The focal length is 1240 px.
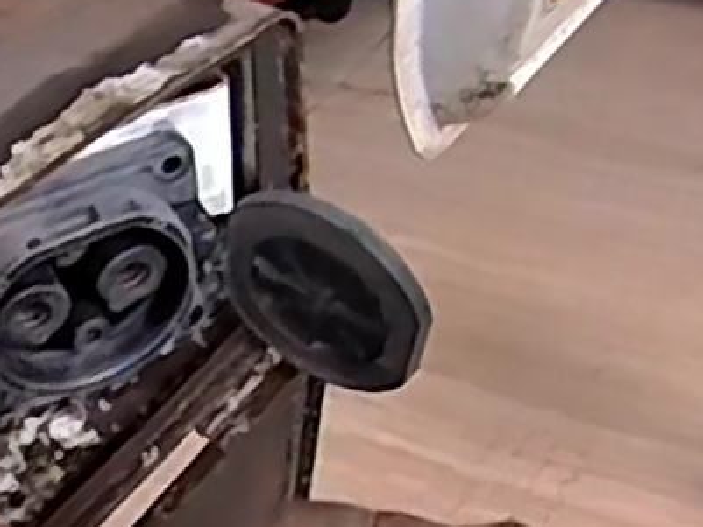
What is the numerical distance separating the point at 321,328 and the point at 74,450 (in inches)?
3.49

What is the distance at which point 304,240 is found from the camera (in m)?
0.397

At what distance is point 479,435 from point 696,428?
0.181 meters

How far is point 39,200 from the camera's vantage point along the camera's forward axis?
37.9cm

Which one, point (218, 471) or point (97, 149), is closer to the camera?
point (97, 149)

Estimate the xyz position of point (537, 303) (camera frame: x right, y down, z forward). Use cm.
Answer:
(14.6, 3.2, 96.5)

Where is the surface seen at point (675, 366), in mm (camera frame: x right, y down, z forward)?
(253, 81, 949)

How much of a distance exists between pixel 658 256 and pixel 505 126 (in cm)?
18.3

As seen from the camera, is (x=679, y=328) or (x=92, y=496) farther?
(x=679, y=328)

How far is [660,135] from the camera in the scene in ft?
3.754

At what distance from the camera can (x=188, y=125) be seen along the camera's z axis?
404 millimetres

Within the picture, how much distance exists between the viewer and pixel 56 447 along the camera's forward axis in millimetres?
415

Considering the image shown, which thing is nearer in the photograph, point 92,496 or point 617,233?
point 92,496

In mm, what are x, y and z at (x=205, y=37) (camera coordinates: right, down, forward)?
(-42, -66, 373)

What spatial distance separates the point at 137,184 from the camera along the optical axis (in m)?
0.394

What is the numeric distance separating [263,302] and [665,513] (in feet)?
1.573

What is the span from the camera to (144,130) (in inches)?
15.41

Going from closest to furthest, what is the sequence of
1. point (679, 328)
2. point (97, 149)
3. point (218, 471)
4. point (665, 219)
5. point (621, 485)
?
point (97, 149) → point (218, 471) → point (621, 485) → point (679, 328) → point (665, 219)

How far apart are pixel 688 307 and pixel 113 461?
0.690m

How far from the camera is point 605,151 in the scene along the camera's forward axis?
112.1 centimetres

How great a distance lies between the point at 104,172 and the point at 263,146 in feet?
0.196

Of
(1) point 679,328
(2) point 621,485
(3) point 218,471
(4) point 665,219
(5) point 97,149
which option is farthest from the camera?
(4) point 665,219

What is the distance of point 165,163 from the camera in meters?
0.398
